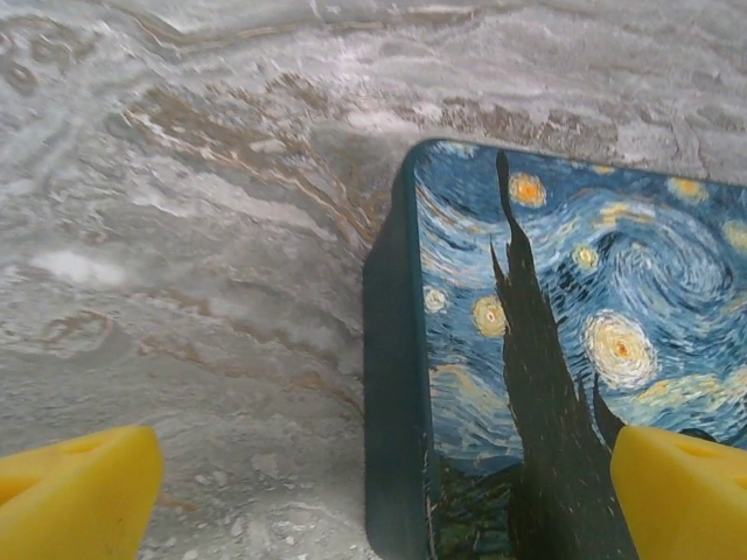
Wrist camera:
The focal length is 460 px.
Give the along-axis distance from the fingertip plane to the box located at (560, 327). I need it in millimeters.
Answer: Approx. 41 millimeters.
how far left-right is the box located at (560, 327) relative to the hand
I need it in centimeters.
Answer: 4.9 centimeters to the right.
